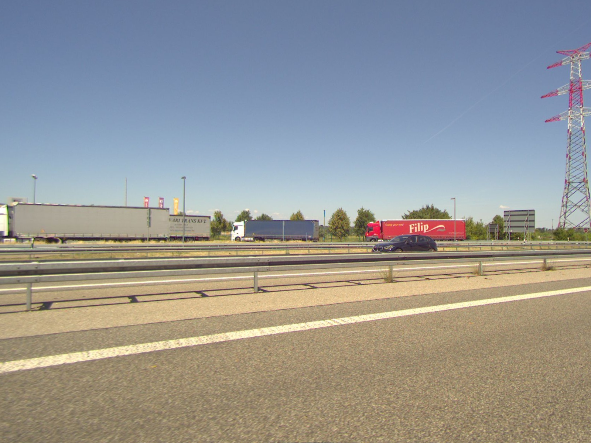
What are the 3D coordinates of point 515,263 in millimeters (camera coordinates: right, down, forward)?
(9263, 1702, 14803)

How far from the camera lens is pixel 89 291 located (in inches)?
308

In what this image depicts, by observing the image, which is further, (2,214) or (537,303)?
(2,214)

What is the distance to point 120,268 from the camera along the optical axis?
21.7ft

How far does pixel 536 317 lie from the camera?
5886 mm

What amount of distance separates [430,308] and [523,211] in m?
48.9

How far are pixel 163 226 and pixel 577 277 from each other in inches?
1476

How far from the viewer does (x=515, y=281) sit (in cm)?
953

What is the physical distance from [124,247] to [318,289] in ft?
61.7

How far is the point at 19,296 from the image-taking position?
713 centimetres

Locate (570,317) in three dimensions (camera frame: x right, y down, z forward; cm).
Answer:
(461, 154, 585)

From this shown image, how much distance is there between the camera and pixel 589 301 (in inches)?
281

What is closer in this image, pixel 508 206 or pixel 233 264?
pixel 233 264

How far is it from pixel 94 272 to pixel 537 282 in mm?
10474

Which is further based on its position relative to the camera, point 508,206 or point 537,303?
point 508,206

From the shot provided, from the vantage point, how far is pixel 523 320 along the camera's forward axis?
5.68 m

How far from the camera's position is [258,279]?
959cm

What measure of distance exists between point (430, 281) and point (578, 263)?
10185 millimetres

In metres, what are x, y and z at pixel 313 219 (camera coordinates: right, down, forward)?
(3.30, -0.32, 64.16)

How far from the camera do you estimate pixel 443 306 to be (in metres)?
6.55

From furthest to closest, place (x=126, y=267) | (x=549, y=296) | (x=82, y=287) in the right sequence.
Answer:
1. (x=82, y=287)
2. (x=549, y=296)
3. (x=126, y=267)

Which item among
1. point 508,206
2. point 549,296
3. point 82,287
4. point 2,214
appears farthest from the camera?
point 508,206

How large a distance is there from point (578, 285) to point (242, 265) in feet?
28.6
